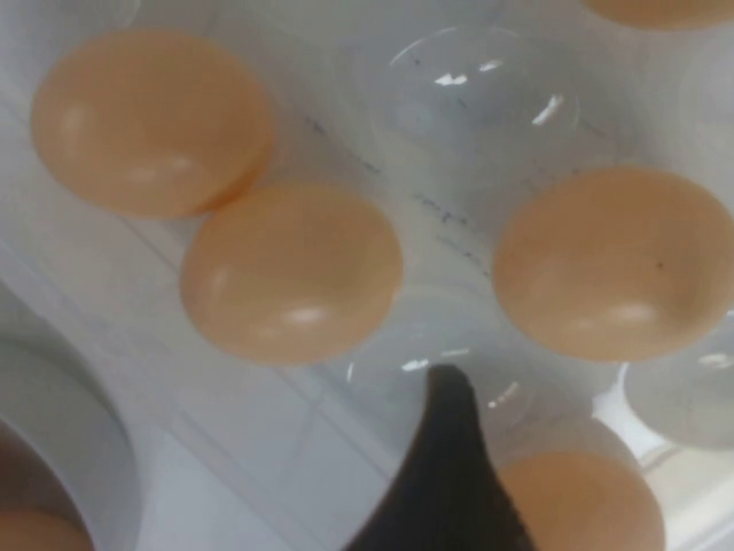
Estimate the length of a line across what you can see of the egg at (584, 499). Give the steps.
Actual span ≈ 3.8 cm
Edges: (512, 499), (655, 499)
Span in pixels = 655 − 512 = 143 px
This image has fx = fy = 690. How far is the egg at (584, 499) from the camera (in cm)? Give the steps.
Distance from the camera = focal length × actual span / span in pixels = 690 × 3.8 / 143 = 18.3 cm
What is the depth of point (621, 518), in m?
0.170
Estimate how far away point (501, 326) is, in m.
0.193
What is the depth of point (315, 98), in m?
0.184
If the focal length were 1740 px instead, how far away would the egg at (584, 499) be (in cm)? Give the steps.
Distance from the camera = focal length × actual span / span in pixels = 1740 × 3.8 / 143 = 46.2 cm
